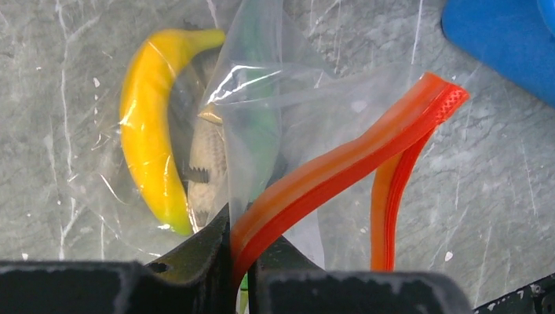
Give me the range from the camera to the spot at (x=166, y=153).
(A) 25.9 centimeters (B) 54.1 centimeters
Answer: (A) 25.9 centimeters
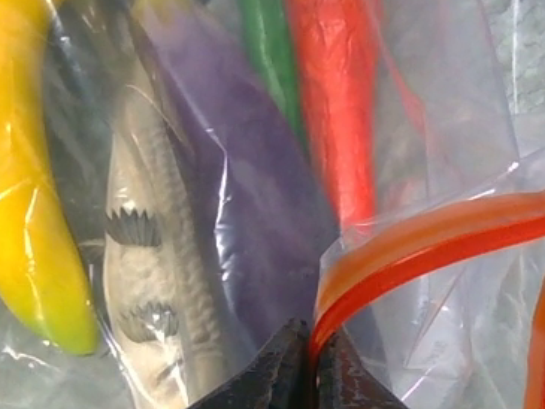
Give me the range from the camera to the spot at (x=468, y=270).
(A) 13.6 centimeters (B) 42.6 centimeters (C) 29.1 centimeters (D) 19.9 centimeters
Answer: (C) 29.1 centimeters
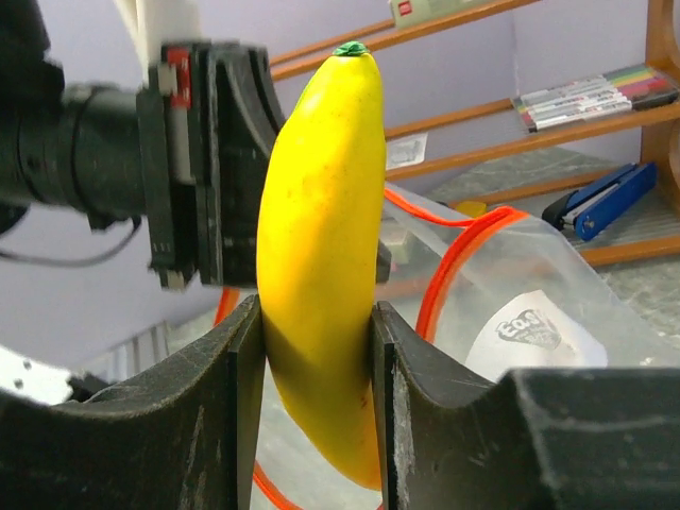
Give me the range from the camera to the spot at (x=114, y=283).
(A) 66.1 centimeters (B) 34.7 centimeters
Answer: (A) 66.1 centimeters
